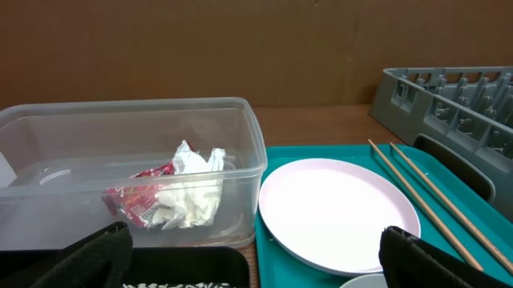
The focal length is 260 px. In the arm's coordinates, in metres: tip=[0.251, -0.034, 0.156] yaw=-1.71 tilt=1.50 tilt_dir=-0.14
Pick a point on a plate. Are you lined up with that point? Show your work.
Plate: at (330, 204)
Going straight down, the gripper lands: below the image
Gap right in the image: about 0.101 m
Gap up in the image: about 0.185 m
Image right, in the arm's axes = (cos(yaw), sin(yaw)) = (cos(-1.71), sin(-1.71)) = (-0.139, -0.990)
Image up, in the arm's axes = (-sin(yaw), cos(yaw)) = (0.990, -0.139)
Move = gap right * image right + gap up * image up = 0.101 * (-0.139, -0.990) + 0.185 * (0.990, -0.139) = (0.169, -0.126) m
New position = tip + move = (0.251, -0.034) + (0.169, -0.126) = (0.420, -0.160) m
Distance to move = sqrt(0.169^2 + (-0.126)^2) = 0.211 m
Lined up (within 0.02 m)? 0.211 >= 0.02, so no
